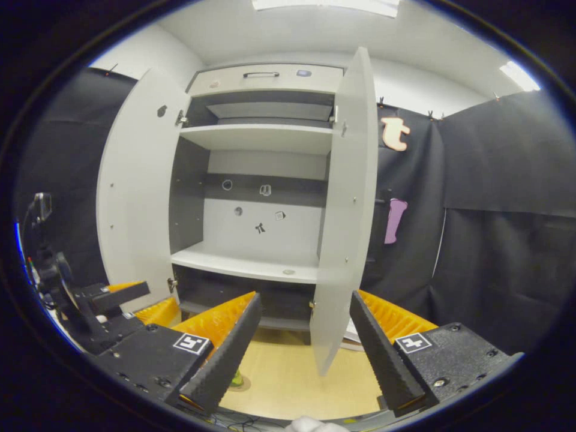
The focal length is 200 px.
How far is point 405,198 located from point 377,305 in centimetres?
105.1

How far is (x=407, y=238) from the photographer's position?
95.8 centimetres

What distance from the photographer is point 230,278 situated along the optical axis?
2.426 ft

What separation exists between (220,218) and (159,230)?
0.992 feet

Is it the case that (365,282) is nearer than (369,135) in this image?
No

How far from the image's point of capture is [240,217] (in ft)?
2.422

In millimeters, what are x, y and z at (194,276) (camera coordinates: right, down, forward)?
(-379, 268, 667)

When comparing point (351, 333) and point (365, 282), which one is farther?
point (365, 282)

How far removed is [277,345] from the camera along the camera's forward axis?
20.65 inches

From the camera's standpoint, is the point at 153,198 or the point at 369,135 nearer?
the point at 369,135

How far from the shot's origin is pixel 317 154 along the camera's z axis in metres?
0.682

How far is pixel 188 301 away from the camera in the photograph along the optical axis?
1.868ft

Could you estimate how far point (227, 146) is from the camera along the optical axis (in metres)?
0.640

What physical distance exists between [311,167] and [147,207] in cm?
56.6

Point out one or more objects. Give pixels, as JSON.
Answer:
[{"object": "bottle", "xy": [236, 379]}]

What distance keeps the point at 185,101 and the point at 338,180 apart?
54.7 centimetres

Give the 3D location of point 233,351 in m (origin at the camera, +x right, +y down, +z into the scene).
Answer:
(-0.031, 0.081, 0.074)

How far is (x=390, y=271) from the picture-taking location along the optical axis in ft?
3.265
